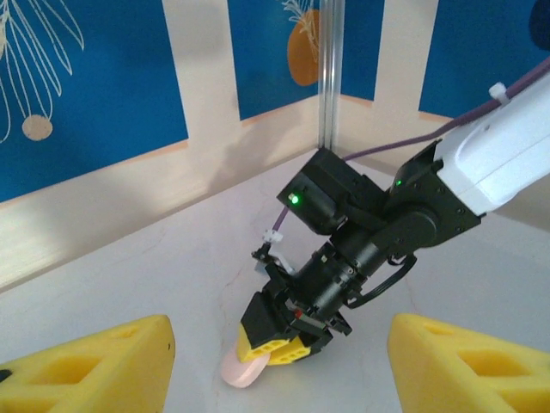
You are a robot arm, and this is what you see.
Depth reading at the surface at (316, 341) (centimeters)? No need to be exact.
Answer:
34 cm
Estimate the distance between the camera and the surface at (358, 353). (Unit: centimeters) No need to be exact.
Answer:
39 cm
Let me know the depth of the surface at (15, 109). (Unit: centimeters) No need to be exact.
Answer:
45 cm
